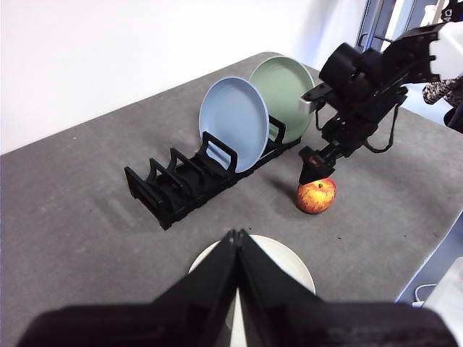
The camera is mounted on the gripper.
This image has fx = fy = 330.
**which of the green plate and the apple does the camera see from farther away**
green plate

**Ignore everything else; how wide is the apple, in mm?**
74

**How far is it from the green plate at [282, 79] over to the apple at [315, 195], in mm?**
300

